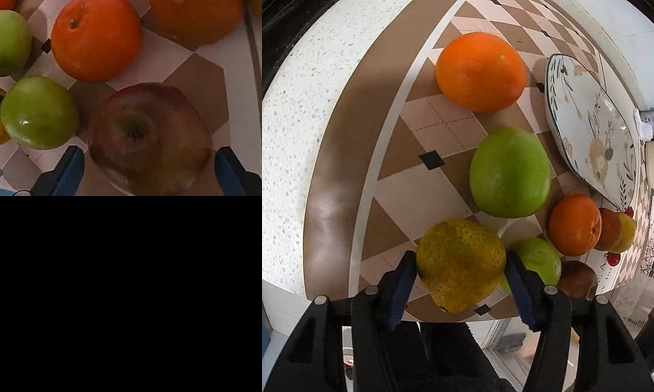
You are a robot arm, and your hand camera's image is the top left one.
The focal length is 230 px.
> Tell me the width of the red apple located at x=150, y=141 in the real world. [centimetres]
The red apple located at x=150, y=141: about 5.3 centimetres.
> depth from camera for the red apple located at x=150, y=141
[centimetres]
Somewhere near 9.6 centimetres.
